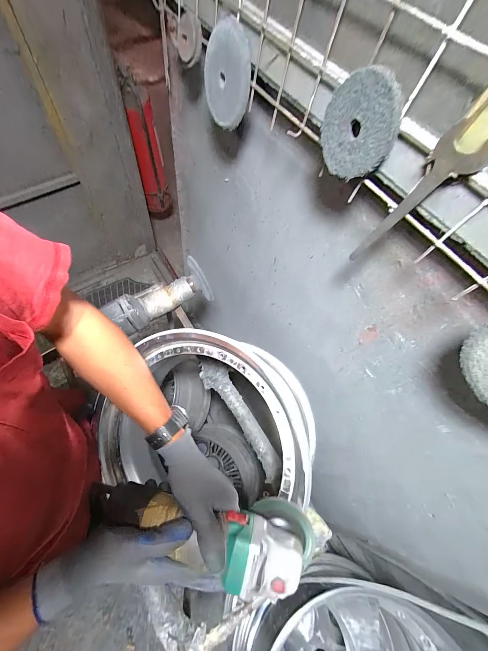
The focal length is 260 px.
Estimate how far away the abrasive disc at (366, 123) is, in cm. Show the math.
Opposite edges: (379, 65), (344, 181)
Actual size: about 12.8 cm
Size in the image = sqrt((379 - 344)^2 + (181 - 65)^2) = 121 px
Distance from the camera = focal length * actual size / size in the image = 260 * 12.8 / 121 = 27.5 cm
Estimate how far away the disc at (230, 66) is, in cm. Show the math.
Opposite edges: (230, 15), (224, 130)
Actual size: about 18.4 cm
Size in the image = sqrt((230 - 224)^2 + (130 - 15)^2) = 115 px
Distance from the camera = focal length * actual size / size in the image = 260 * 18.4 / 115 = 41.6 cm
